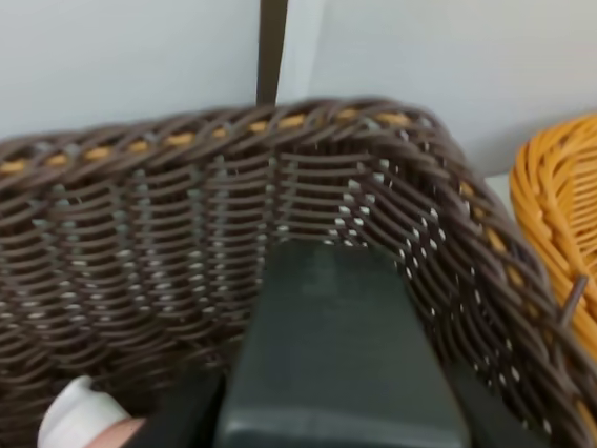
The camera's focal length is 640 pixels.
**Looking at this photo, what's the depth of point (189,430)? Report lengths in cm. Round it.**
10 centimeters

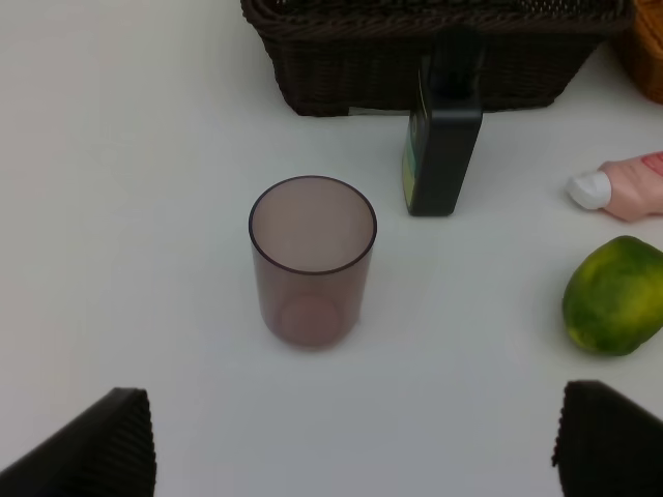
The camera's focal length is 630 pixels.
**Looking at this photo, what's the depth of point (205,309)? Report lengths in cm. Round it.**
44 centimeters

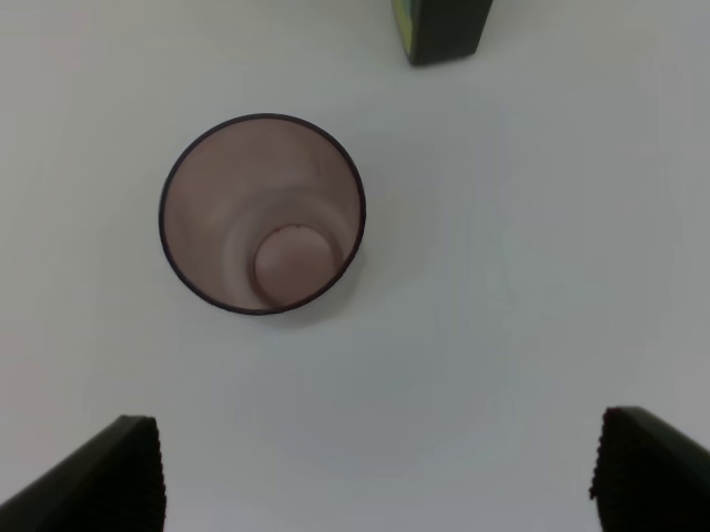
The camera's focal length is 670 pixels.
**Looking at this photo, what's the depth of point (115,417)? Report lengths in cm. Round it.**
30 centimeters

